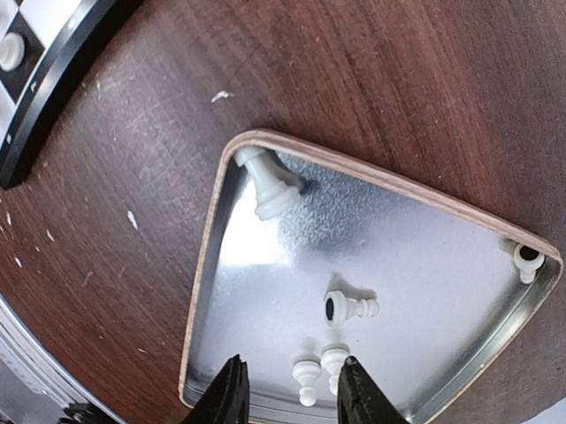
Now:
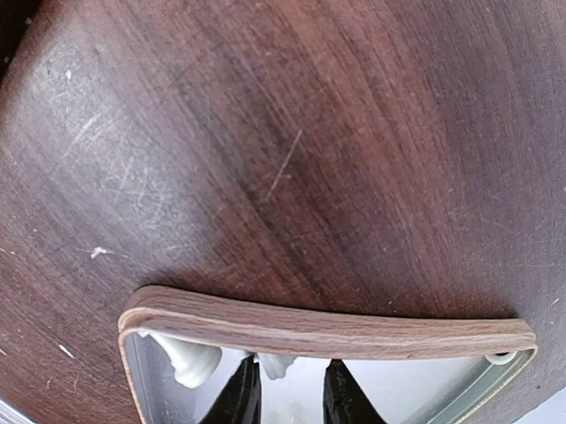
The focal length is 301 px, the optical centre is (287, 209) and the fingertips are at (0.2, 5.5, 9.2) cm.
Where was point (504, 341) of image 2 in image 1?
[532, 240]
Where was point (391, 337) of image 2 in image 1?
[443, 196]
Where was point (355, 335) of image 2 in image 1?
[416, 185]
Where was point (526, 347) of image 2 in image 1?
[553, 256]
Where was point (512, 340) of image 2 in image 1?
[539, 242]
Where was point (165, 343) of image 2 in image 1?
[256, 171]
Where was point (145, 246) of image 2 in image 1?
[265, 92]
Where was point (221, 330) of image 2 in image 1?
[316, 155]
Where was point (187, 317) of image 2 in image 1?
[290, 141]
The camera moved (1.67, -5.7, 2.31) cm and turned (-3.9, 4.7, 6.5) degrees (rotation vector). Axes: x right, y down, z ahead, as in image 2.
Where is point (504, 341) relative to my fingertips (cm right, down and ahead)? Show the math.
Match in image 1: (532, 240)
Lens distortion: too large to triangulate
Estimated depth ~ 8.8 cm
Right of the camera ~ 8.5 cm
Down from the camera ~ 5.2 cm
Offset = (right, down, depth) - fingertips = (8.5, 5.2, 8.8) - (0.2, 5.5, 9.2) = (8.3, -0.3, -0.4) cm
Between the fingers? no
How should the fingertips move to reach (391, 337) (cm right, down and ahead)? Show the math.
Match in image 1: (443, 196)
Lens distortion: too large to triangulate
Estimated depth ~ 8.2 cm
Right of the camera ~ 3.2 cm
Down from the camera ~ 3.9 cm
Offset = (right, down, depth) - fingertips = (3.2, 3.9, 8.2) - (0.2, 5.5, 9.2) = (3.0, -1.6, -1.0) cm
Between the fingers? maybe
